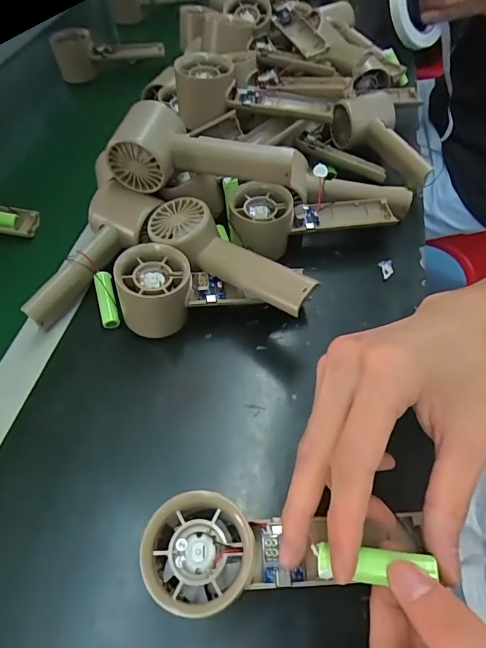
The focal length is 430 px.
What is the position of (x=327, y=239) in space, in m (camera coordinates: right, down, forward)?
(0.089, -0.089, 0.453)

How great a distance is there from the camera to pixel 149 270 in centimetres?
34.3

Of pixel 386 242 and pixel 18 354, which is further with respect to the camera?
pixel 386 242

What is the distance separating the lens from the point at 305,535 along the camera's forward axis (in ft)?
0.650

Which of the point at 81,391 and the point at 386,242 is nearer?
the point at 81,391

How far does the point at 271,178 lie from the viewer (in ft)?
1.210

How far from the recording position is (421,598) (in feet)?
0.544

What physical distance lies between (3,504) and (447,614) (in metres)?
0.262

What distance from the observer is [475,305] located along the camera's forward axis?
0.236m

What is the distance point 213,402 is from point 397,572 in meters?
0.181

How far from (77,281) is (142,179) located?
0.345 ft

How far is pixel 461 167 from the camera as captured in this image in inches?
30.77

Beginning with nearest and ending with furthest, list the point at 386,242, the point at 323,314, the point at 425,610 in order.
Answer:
the point at 425,610, the point at 323,314, the point at 386,242

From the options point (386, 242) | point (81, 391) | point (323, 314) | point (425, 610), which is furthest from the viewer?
point (386, 242)

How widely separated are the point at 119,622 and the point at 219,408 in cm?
14.5

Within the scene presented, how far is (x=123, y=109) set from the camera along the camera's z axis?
782 millimetres

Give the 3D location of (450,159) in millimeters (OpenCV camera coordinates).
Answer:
(381, -301, 786)

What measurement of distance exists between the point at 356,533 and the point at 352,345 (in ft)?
0.272

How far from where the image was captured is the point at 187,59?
0.429 m

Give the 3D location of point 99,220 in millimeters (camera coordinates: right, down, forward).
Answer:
(-134, -97, 401)

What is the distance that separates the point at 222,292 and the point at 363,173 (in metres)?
0.233

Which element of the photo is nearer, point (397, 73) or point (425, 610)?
point (425, 610)

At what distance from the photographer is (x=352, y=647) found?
0.238 meters
